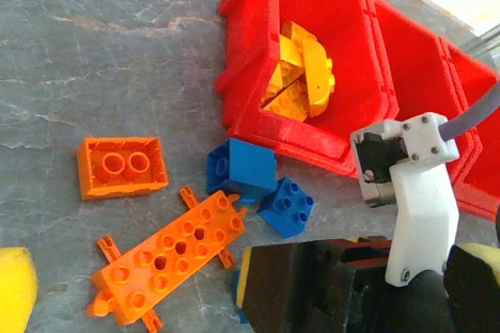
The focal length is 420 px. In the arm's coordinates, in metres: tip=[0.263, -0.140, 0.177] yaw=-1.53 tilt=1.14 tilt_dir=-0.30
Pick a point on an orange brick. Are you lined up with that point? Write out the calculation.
Orange brick: at (116, 167)
Where the gripper would land if lowered straight down: (46, 332)
Offset right in the picture ≈ 0.017 m
Offset up in the picture ≈ 0.088 m
Picture right, in the arm's axes = (cos(yaw), sin(yaw)) = (cos(-1.53), sin(-1.53)) = (0.041, -0.999)
Picture up, in the arm's axes = (-sin(yaw), cos(yaw)) = (0.999, 0.041)
Move = offset right * picture right + offset up * picture up = 0.017 * (0.041, -0.999) + 0.088 * (0.999, 0.041) = (0.089, -0.013) m
Target = tip + move = (0.263, -0.140) + (0.089, -0.013) = (0.352, -0.153) m
Distance to move = sqrt(0.089^2 + (-0.013)^2) = 0.090 m
Lined up (within 0.02 m)? 0.090 >= 0.02, so no
